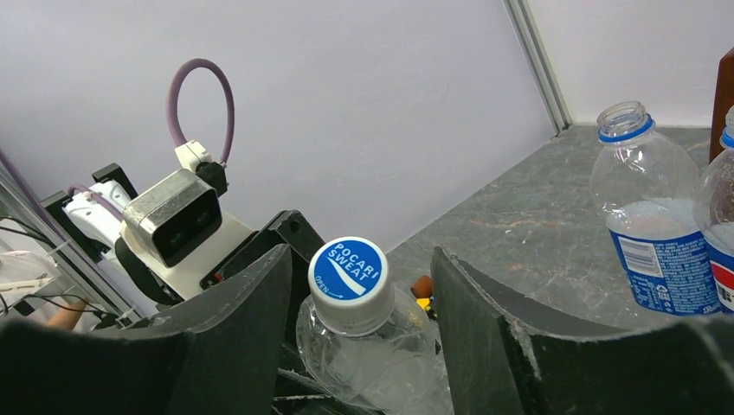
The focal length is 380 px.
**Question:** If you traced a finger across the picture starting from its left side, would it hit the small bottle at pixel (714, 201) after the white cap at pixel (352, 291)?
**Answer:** yes

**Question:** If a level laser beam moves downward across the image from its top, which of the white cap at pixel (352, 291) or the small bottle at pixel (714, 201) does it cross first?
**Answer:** the small bottle

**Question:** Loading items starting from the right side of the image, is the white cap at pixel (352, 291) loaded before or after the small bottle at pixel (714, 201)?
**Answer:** after

